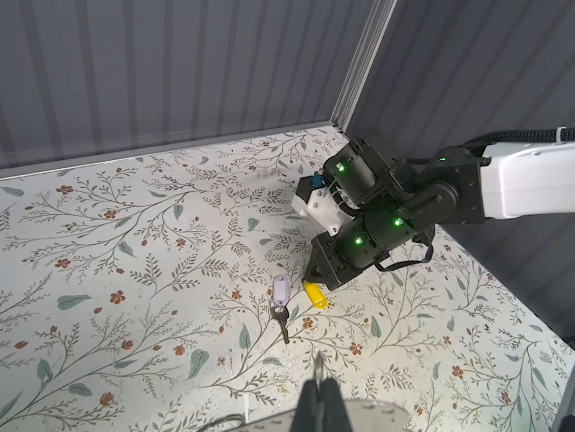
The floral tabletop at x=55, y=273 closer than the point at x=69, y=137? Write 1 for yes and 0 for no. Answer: 1
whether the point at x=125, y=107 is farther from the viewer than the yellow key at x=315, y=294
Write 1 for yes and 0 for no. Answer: 1
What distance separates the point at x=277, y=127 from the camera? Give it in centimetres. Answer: 82.4 cm
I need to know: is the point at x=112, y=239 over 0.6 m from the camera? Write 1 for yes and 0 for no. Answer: 0
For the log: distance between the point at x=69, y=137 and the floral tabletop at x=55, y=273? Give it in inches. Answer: 9.3 in
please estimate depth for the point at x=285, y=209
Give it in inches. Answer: 23.8 in
